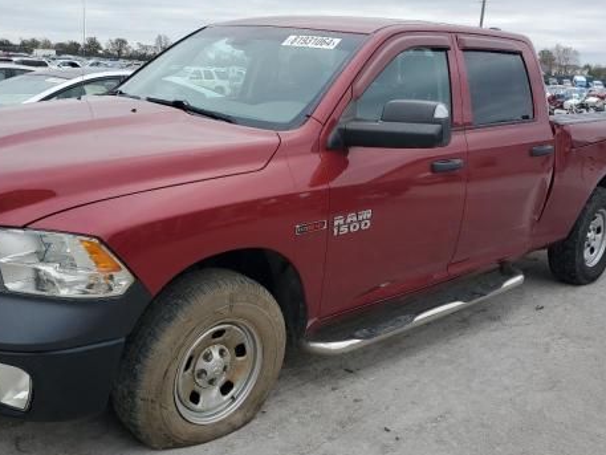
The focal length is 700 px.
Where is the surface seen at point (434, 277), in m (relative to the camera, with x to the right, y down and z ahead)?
(0.76, 0.30, 4.14)

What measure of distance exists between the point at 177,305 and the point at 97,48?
6410 centimetres

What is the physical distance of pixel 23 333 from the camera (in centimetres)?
240

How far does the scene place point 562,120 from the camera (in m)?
5.14

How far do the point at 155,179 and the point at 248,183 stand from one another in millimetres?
415

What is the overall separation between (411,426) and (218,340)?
3.62 feet

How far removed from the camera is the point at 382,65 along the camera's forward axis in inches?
142

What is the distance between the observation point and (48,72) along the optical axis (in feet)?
25.7

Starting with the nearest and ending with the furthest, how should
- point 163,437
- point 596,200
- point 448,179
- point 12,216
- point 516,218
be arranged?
point 12,216
point 163,437
point 448,179
point 516,218
point 596,200

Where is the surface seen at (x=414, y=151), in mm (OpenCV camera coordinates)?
(575, -392, 3677)

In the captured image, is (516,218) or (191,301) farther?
(516,218)

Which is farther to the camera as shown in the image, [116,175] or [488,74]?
[488,74]

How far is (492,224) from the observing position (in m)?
4.42

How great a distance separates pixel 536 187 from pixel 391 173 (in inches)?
64.6

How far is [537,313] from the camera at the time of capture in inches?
205

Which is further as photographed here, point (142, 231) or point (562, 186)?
point (562, 186)

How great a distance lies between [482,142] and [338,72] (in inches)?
45.9

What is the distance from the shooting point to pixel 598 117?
556 cm

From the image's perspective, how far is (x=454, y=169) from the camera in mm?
3932

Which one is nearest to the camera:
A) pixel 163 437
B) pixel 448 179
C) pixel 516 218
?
pixel 163 437

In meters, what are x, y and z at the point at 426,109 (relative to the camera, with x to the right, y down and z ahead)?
(0.55, -0.52, 3.16)

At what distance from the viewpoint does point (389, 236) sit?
11.9 ft

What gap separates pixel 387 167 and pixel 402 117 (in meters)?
0.39
